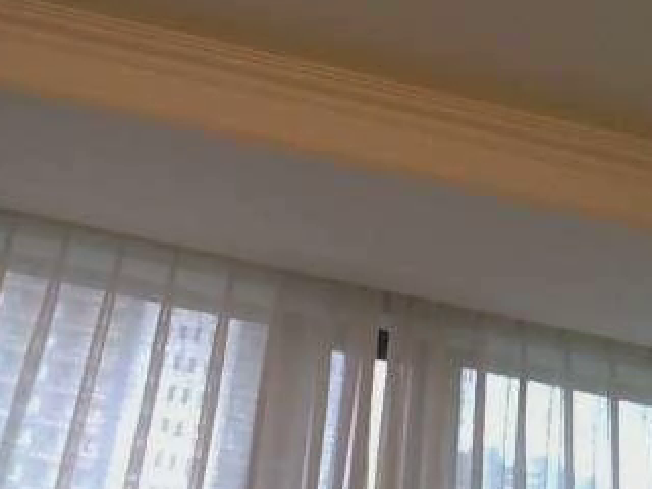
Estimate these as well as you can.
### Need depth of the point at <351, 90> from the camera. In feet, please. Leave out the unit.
6.5

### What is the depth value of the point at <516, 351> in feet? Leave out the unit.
9.4

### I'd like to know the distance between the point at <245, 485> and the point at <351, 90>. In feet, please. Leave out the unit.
4.0

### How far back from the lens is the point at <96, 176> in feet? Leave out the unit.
7.0

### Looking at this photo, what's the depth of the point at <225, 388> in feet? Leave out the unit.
8.3

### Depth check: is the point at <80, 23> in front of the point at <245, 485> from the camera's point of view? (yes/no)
yes

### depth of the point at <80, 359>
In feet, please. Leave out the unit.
8.0

